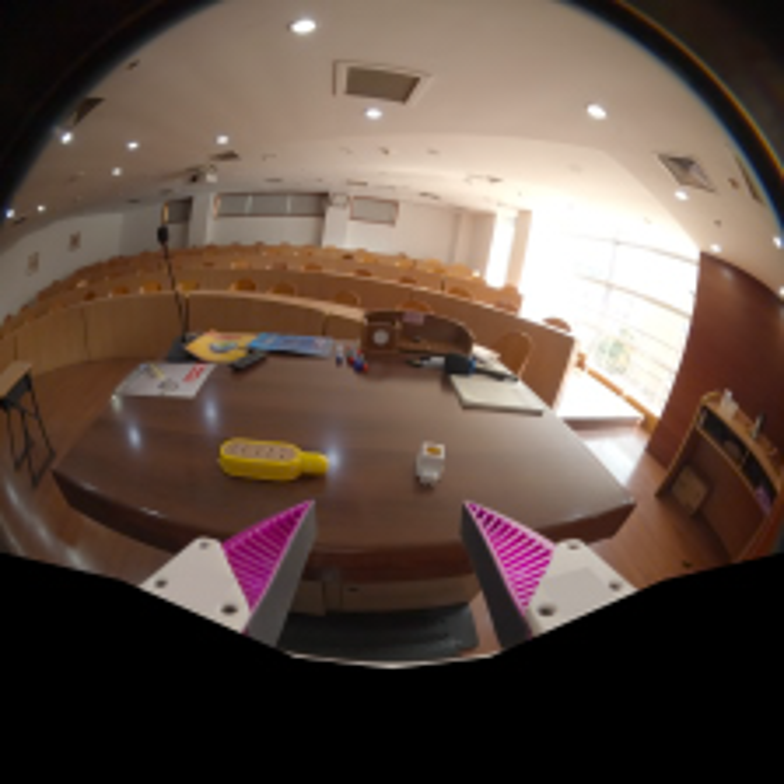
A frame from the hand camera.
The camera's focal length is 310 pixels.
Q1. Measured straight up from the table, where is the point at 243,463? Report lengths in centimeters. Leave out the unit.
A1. 3.0

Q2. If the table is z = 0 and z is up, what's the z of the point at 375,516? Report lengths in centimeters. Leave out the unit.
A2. 0.0

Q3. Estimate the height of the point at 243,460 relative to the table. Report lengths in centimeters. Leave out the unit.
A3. 3.4

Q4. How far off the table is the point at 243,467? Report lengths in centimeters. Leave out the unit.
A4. 2.4

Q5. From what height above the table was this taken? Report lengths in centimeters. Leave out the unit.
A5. 35.0

